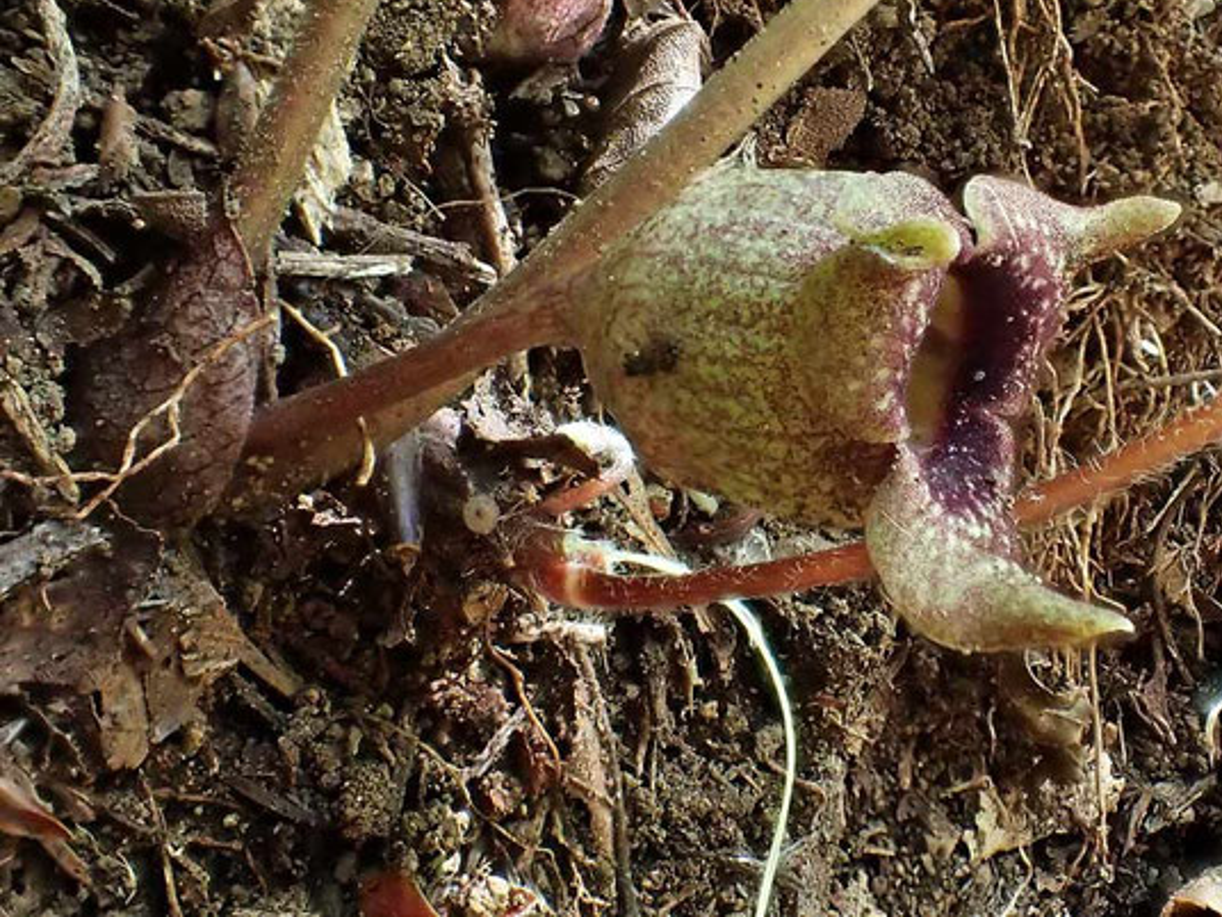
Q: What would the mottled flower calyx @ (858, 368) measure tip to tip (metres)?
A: 0.021
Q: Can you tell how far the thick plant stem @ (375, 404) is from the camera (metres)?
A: 0.077
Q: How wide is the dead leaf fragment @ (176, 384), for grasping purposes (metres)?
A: 0.007
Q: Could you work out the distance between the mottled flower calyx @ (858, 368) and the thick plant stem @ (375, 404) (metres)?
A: 0.021
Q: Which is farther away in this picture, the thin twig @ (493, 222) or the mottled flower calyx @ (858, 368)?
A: thin twig
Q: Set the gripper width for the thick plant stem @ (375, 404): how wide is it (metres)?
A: 0.003
